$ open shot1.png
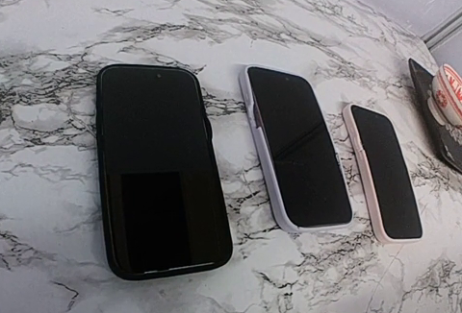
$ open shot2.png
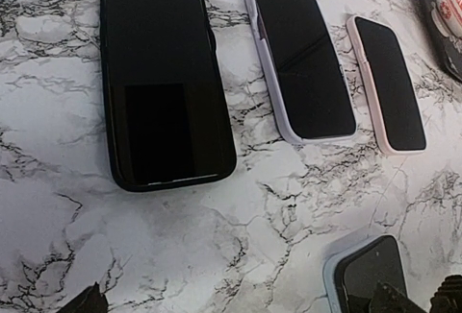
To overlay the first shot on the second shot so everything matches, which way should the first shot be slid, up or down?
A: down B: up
B
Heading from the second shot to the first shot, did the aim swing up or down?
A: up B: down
A
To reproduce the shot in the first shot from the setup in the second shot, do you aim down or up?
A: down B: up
B
